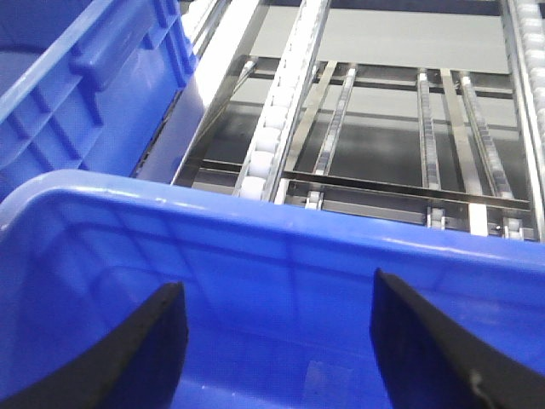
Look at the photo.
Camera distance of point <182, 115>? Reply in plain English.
It's about 18.1 inches away.
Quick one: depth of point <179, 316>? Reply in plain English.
Roughly 4.3 inches.
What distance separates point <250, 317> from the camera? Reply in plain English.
About 11.5 inches from the camera.
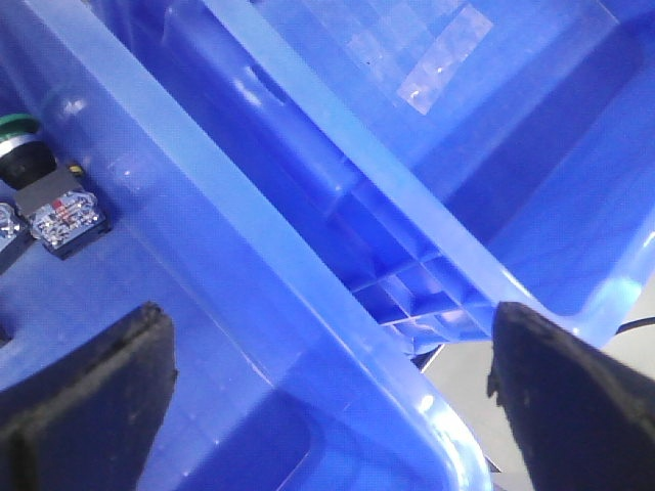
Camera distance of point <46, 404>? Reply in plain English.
It's about 2.6 inches away.
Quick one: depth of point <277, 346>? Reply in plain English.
Roughly 9.3 inches.
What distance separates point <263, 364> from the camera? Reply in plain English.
About 11.6 inches from the camera.
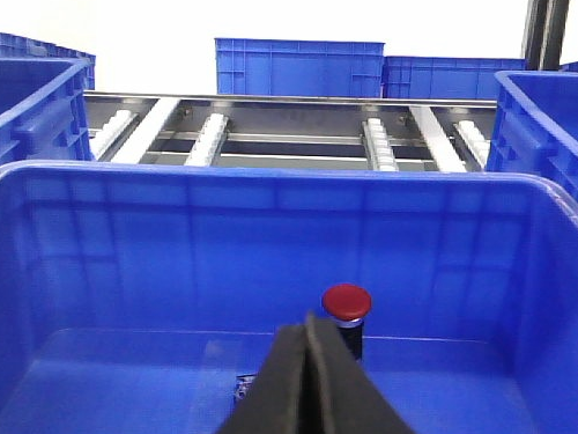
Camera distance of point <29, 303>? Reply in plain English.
It's about 18.6 inches away.
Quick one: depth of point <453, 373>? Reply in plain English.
Roughly 18.7 inches.
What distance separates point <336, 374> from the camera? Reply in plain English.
About 3.6 inches from the camera.
